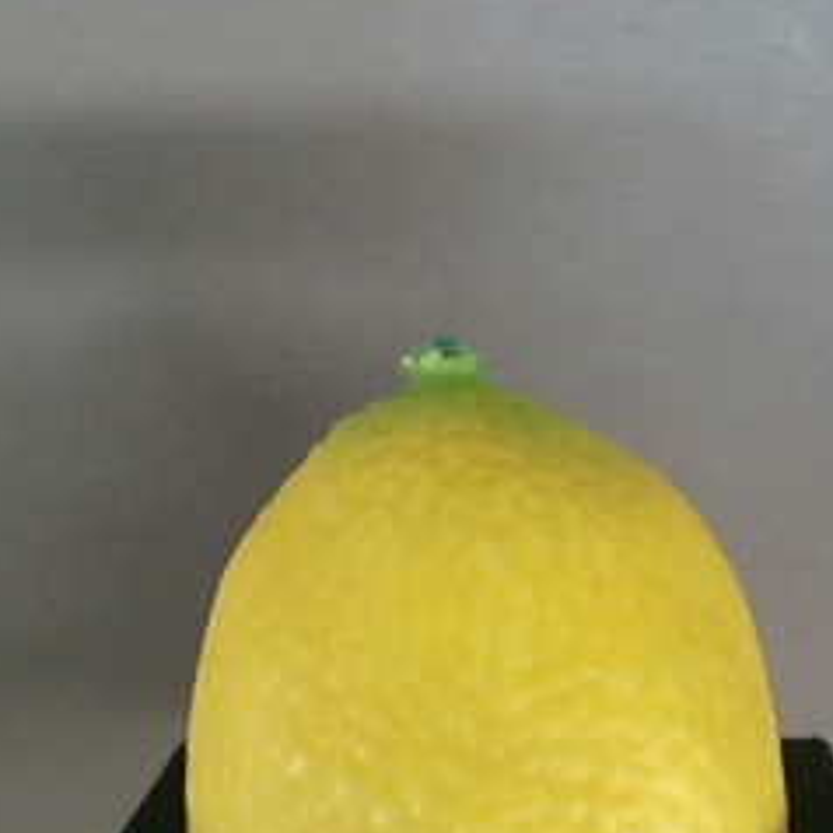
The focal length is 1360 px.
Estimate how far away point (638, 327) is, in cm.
27.8
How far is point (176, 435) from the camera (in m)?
0.278
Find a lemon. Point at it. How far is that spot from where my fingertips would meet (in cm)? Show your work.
Where the fingertips would meet: at (507, 789), depth ~ 16.4 cm
Lemon: at (484, 754), depth ~ 12.2 cm
Forward = object depth - fingertip depth = 12.2 - 16.4 = -4.2 cm
Right of the fingertips ~ 0.1 cm
Down from the fingertips ~ -1.8 cm
Straight-line distance = sqrt(forward**2 + right**2 + down**2) = sqrt((-4.2)**2 + 0.1**2 + (-1.8)**2) = 4.6 cm
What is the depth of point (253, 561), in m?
0.144
